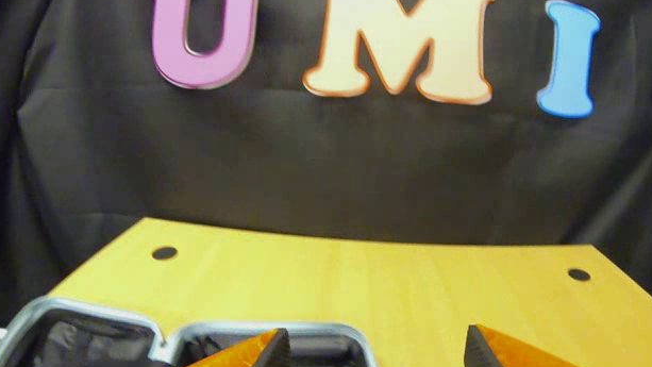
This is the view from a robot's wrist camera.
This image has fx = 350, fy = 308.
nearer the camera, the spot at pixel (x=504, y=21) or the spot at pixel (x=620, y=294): The spot at pixel (x=620, y=294)
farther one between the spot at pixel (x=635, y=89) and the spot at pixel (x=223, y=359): The spot at pixel (x=635, y=89)
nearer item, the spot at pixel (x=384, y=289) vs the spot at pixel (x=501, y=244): The spot at pixel (x=384, y=289)
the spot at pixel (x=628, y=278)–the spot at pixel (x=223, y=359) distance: 76.7 centimeters
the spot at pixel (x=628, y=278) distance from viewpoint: 47.1 centimeters
